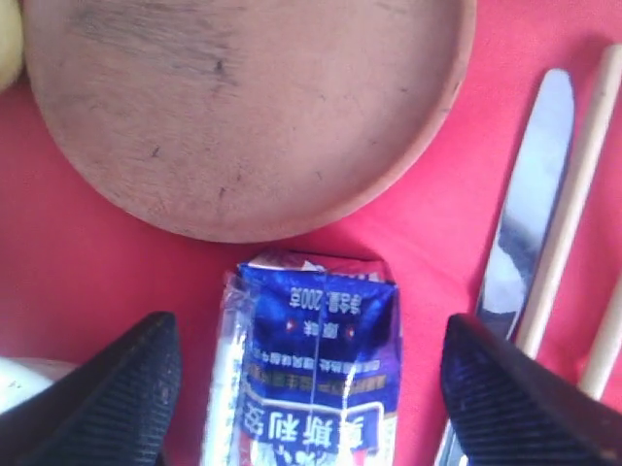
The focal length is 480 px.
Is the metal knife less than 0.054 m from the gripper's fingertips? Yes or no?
no

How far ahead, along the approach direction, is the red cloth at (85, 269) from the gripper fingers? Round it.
around 0.06 m

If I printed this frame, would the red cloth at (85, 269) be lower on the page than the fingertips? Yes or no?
no

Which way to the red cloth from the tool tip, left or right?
left

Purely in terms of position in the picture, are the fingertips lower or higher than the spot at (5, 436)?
higher

